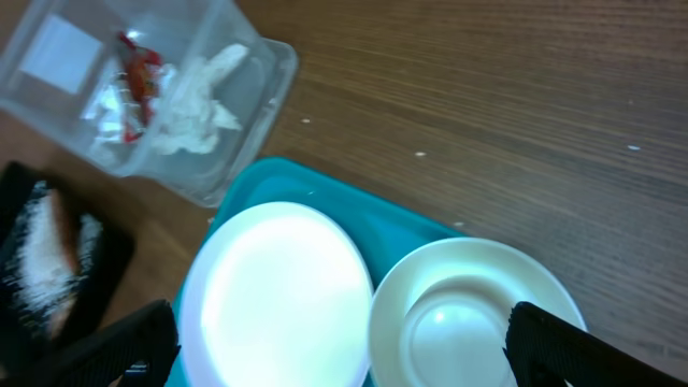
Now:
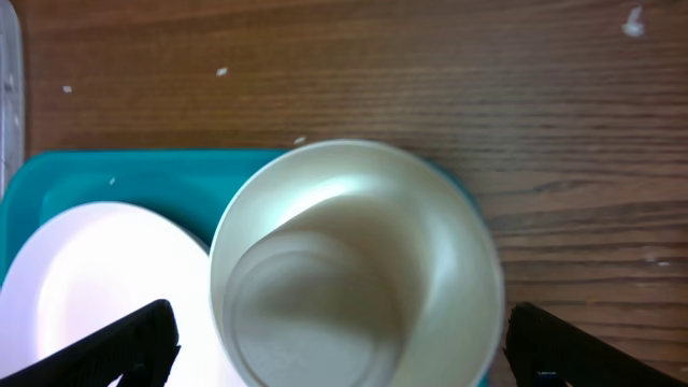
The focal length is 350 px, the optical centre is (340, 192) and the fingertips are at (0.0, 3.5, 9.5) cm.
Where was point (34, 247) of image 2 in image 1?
[246, 216]
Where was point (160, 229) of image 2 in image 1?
[338, 242]
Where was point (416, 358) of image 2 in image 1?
out of view
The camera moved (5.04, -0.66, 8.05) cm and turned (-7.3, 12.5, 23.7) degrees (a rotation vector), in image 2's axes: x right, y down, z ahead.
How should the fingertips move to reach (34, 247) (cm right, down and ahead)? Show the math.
In image 1: (246, 216)
Lens distortion: small
With the camera's turn undone = (246, 216) rotated by (7.3, -12.5, -23.7) degrees = (171, 228)
Shift in x = 171 - 34 = 137 px
Pixels from centre = 171 - 340 = -169 px
Depth = (focal length · move right - pixels from centre · move ahead) / shift = (350 · 5.04 - (-169) · 8.05) / 137 = (1764 - (-1360.45)) / 137 = 3124.45 / 137 = 22.8 cm
Right of the camera ≈ -20.2 cm
Down from the camera ≈ 3.7 cm
From the fingertips = (right, down, depth) - fingertips = (-20.2, 3.7, 22.8) - (0.0, 3.5, 9.5) = (-20.2, 0.2, 13.3) cm
Would the fingertips close on that exact spot? no
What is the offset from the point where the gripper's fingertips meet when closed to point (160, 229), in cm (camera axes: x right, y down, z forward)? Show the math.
In image 1: (338, 242)
Lens distortion: small
With the camera's turn undone = (338, 242) rotated by (7.3, -12.5, -23.7) degrees = (274, 211)
Shift in x = 274 - 160 = 114 px
Pixels from centre = 274 - 340 = -66 px
Depth = (focal length · move right - pixels from centre · move ahead) / shift = (350 · 5.04 - (-66) · 8.05) / 114 = (1764 - (-531.3)) / 114 = 2295.3 / 114 = 20.1 cm
Right of the camera = (x - centre x) · depth / focal length = (160 - 340) · 20.1 / 350 = -10.3 cm
Down from the camera = (y - centre y) · depth / focal length = (229 - 192) · 20.1 / 350 = 2.1 cm
From the fingertips = (right, down, depth) - fingertips = (-10.3, 2.1, 20.1) - (0.0, 3.5, 9.5) = (-10.3, -1.4, 10.6) cm
Would the fingertips close on that exact spot? no
